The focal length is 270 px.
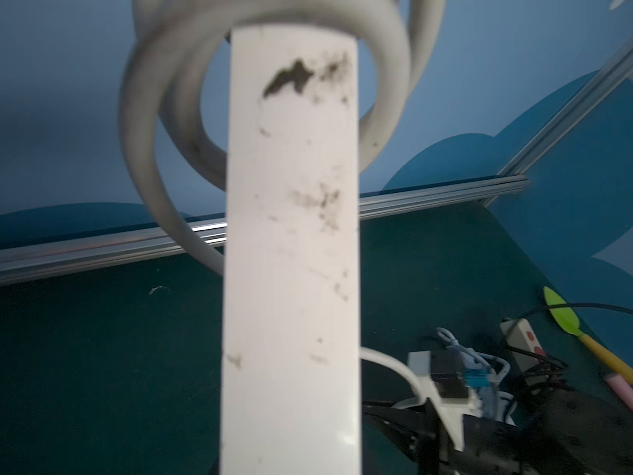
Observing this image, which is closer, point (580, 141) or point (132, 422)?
point (132, 422)

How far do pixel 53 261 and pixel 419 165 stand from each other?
2.037 ft

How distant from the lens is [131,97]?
0.058m

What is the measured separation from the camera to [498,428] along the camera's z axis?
0.912 ft

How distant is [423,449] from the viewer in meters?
0.277

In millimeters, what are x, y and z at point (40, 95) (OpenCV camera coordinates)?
(-242, -117, 218)

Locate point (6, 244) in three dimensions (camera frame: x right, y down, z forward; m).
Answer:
(-0.378, 0.006, 0.287)

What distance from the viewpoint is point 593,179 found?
2.104 ft

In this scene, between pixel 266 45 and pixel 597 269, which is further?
pixel 597 269

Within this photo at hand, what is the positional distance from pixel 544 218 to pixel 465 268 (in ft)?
0.871

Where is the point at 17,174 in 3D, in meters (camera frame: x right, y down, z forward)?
(-0.308, -0.061, 0.248)

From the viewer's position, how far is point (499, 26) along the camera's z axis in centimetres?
40.9

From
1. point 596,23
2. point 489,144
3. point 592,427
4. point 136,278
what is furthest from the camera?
point 489,144

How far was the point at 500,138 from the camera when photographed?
638 millimetres

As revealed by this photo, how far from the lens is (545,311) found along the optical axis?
0.629 m

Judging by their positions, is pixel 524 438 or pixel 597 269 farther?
pixel 597 269

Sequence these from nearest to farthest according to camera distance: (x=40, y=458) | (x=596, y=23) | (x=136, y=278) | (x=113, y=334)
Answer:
(x=40, y=458)
(x=113, y=334)
(x=136, y=278)
(x=596, y=23)

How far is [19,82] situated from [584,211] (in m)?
0.953

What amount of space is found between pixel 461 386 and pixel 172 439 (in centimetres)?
32.6

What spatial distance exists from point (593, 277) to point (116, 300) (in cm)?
95.4

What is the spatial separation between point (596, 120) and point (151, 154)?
0.857 m

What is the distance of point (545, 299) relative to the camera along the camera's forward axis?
24.75 inches

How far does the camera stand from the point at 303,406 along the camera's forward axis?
0.169 ft
